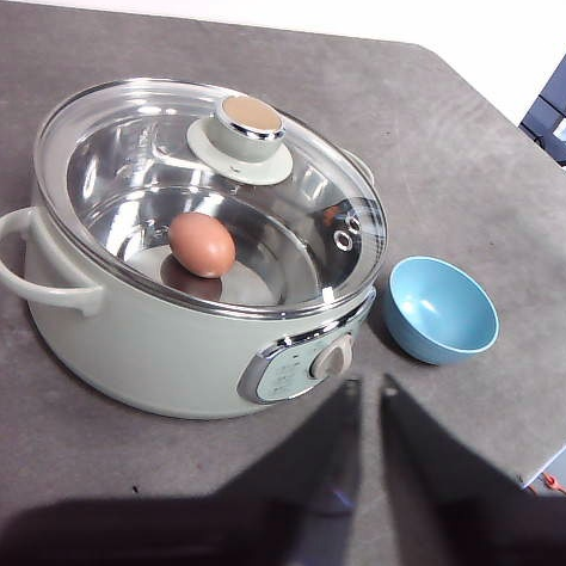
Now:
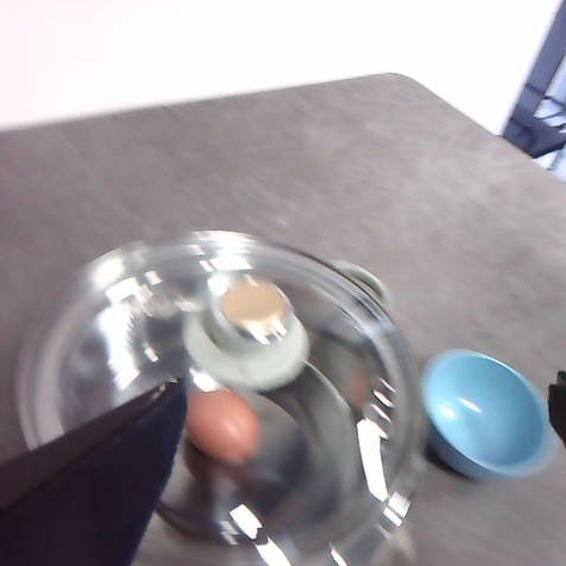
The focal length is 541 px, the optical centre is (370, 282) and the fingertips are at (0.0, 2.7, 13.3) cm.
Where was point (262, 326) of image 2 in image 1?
[256, 130]
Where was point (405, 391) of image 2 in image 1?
[371, 235]
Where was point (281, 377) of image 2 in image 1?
[264, 184]
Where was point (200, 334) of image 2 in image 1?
[201, 137]
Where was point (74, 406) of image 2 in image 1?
[81, 195]
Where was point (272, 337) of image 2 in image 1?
[262, 136]
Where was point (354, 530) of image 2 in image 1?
[307, 314]
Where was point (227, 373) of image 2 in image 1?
[220, 166]
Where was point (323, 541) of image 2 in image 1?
[279, 312]
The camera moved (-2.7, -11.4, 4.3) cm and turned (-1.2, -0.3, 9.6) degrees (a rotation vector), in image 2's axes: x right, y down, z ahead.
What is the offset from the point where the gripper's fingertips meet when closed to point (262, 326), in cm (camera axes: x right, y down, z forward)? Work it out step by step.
In image 1: (256, 130)
Lens distortion: small
With the camera's turn undone = (256, 130) rotated by (1.2, 0.3, -9.6) degrees = (234, 139)
Parallax in y = 139 − 326 = -187 px
Pixels from centre = 139 − 282 = -143 px
Depth = (focal length × move down − pixels from centre × move ahead) / parallax = (541 × (-11.4) − (-143) × 4.3) / (-187) = (-6167.4 − (-614.9)) / (-187) = -5552.5 / (-187) = 29.7 cm
Right of the camera = (x − centre x) × depth / focal length = (262 − 370) × 29.7 / 541 = -5.9 cm
Down from the camera = (y − centre y) × depth / focal length = (326 − 282) × 29.7 / 541 = 2.4 cm
Offset = (right, down, depth) − fingertips = (-5.9, 2.4, 29.7) − (0.0, 2.7, 13.3) = (-5.9, -0.3, 16.4) cm
Is that point where the fingertips would close? no
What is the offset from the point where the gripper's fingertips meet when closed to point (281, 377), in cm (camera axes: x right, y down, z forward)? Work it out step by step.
In image 1: (264, 184)
Lens distortion: small
With the camera's turn undone = (264, 184) rotated by (1.2, 0.3, -9.6) degrees = (251, 191)
Parallax in y = 191 − 377 = -186 px
Pixels from centre = 191 − 282 = -91 px
Depth = (focal length × move down − pixels from centre × move ahead) / parallax = (541 × (-11.4) − (-91) × 4.3) / (-186) = (-6167.4 − (-391.3)) / (-186) = -5776.1 / (-186) = 31.1 cm
Right of the camera = (x − centre x) × depth / focal length = (281 − 370) × 31.1 / 541 = -5.1 cm
Down from the camera = (y − centre y) × depth / focal length = (377 − 282) × 31.1 / 541 = 5.5 cm
Offset = (right, down, depth) − fingertips = (-5.1, 5.5, 31.1) − (0.0, 2.7, 13.3) = (-5.1, 2.8, 17.8) cm
Is that point where the fingertips would close? no
